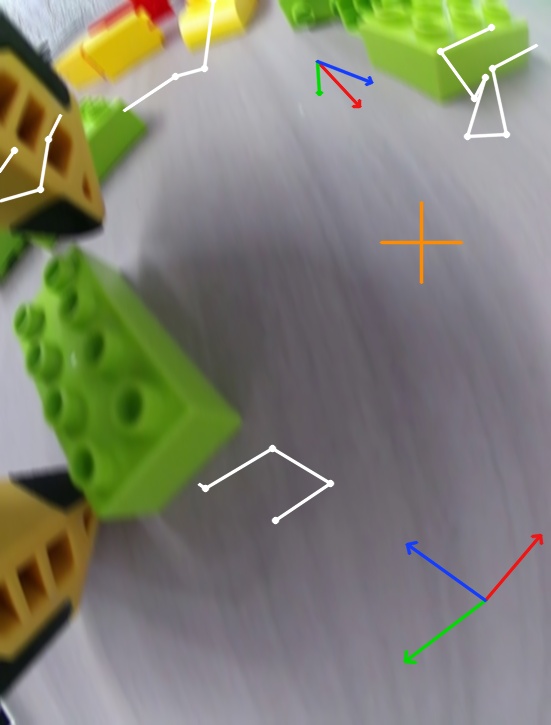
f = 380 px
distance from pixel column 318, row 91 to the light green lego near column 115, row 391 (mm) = 102
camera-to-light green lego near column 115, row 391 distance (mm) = 62
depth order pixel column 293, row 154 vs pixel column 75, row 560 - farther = pixel column 293, row 154
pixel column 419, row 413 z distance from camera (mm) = 63
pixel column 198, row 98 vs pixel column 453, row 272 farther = pixel column 198, row 98
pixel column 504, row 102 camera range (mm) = 69
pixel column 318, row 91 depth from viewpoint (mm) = 94
